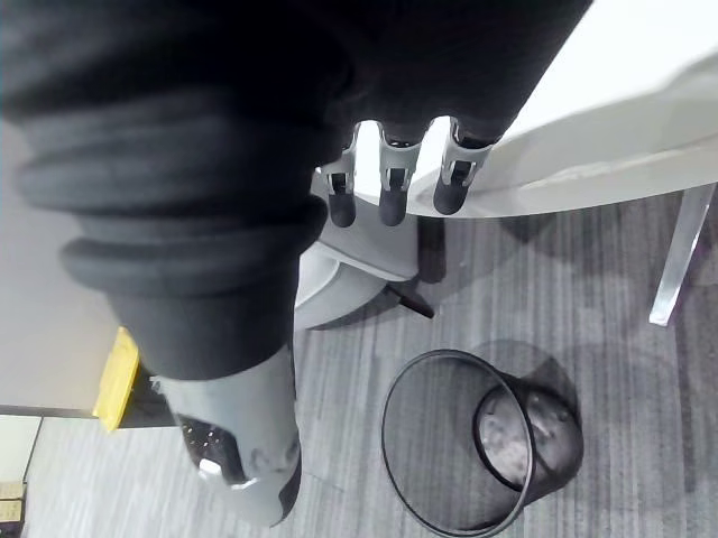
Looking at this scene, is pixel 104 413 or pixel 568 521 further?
pixel 104 413

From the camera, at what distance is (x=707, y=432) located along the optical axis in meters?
0.44

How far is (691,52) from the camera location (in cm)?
7.9

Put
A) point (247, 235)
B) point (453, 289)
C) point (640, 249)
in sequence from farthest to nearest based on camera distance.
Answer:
point (453, 289) > point (640, 249) > point (247, 235)

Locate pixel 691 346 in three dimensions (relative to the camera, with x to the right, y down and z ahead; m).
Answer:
(0.498, 0.098, 0.481)

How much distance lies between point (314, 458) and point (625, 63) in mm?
1078

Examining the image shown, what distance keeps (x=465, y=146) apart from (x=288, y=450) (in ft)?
0.28

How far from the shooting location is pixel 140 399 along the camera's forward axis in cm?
117.7

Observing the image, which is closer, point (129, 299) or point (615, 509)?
point (129, 299)

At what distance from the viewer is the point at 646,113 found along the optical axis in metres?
0.08

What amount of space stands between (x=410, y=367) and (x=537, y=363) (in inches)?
11.04

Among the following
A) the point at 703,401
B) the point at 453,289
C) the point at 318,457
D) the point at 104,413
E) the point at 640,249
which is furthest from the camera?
the point at 104,413

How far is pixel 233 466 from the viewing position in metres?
0.06

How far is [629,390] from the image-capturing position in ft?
1.71

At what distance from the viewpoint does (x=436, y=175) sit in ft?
0.53

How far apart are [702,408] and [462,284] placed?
43.6 centimetres

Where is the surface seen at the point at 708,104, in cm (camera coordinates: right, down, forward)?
(8.2, -4.0, 7.5)

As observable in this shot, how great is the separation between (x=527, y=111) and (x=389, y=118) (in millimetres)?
65

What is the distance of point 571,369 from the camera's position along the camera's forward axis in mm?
585

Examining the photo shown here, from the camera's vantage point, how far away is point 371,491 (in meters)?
0.80

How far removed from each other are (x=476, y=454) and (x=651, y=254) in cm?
44.8

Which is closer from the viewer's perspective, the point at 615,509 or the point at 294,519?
the point at 615,509

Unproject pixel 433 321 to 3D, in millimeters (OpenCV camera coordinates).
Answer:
(207, 100, 818)
